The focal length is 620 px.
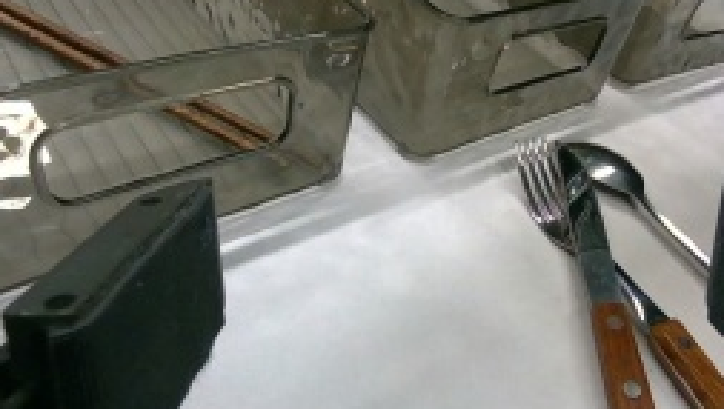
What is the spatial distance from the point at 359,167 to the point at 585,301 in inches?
4.49

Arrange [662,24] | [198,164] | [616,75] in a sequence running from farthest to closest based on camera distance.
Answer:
[616,75], [662,24], [198,164]

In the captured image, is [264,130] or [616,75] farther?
[616,75]

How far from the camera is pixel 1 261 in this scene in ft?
0.659

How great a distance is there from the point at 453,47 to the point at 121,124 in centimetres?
14.7

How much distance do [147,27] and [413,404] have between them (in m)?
0.248

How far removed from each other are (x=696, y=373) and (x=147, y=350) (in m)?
0.202

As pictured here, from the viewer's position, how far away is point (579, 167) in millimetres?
295

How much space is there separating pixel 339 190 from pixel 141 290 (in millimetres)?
199

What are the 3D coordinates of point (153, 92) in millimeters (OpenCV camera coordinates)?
(-62, -34, 190)

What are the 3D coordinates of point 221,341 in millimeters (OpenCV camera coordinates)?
(-45, 45, 211)

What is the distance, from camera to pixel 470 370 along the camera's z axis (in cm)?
21.7

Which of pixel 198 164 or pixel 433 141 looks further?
pixel 433 141

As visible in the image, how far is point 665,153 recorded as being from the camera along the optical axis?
33.8cm

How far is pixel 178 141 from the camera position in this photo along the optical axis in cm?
27.6

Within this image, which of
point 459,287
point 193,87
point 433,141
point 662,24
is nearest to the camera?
point 193,87

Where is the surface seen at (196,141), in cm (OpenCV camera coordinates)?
(-7.2, -2.8, 27.7)

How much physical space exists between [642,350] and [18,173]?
0.219m

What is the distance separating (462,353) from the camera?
0.727ft

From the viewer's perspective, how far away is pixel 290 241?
0.247 m

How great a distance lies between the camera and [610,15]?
0.996 ft

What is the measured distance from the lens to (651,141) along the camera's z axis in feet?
1.127

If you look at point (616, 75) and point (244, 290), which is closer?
point (244, 290)
